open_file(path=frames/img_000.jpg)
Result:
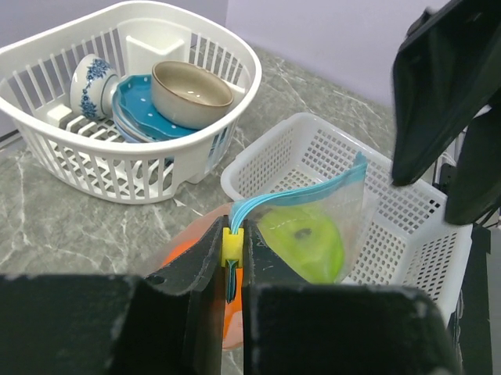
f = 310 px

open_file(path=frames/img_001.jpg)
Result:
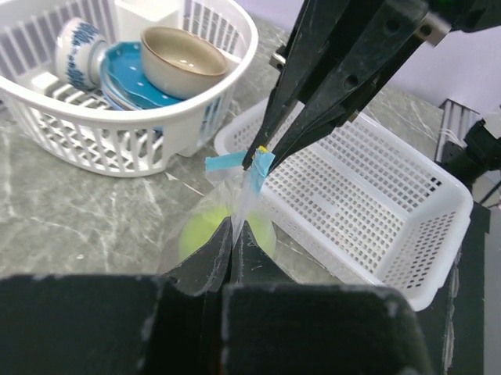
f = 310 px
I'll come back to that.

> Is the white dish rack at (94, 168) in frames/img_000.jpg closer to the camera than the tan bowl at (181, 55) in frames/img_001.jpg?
yes
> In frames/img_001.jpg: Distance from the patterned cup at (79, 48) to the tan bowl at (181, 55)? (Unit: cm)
16.5
